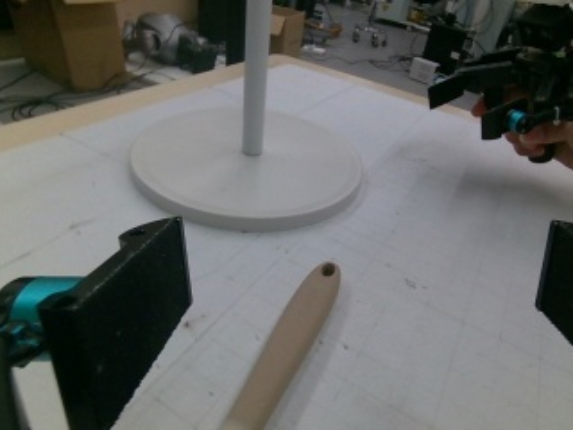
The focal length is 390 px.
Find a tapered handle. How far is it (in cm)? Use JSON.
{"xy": [294, 335], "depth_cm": 20.1}
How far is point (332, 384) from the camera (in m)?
0.200
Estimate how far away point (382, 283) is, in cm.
26.5
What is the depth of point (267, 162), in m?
0.352
